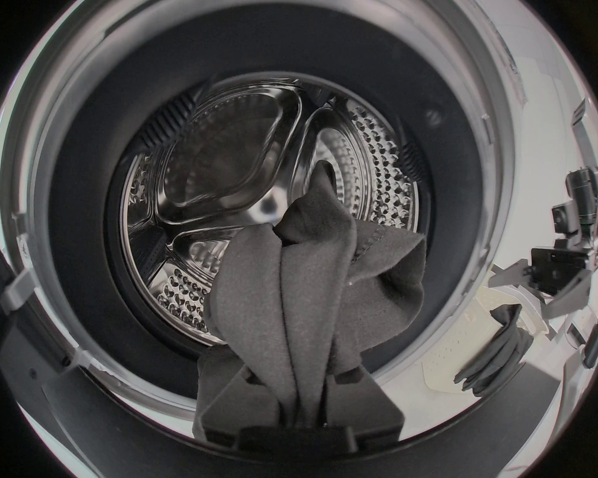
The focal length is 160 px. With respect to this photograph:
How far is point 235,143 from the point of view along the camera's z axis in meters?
0.278

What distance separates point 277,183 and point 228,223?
13.0 centimetres

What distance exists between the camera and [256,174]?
292mm

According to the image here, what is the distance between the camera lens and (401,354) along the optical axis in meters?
0.142

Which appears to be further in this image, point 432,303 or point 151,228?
point 151,228

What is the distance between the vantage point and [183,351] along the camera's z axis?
127 millimetres

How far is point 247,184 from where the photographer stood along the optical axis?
29.5 centimetres

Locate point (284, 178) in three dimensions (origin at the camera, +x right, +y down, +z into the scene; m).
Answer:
(-0.029, -0.119, 0.307)

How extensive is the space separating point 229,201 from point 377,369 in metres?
0.361

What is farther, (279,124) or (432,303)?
(279,124)

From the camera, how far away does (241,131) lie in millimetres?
275

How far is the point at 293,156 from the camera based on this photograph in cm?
29.9

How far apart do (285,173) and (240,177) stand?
89mm

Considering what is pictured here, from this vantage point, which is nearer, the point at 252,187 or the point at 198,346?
the point at 198,346

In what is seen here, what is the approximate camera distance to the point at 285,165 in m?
0.299

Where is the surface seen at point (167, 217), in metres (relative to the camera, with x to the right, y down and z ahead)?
(-0.281, -0.047, 0.287)

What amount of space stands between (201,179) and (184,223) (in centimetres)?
10.2
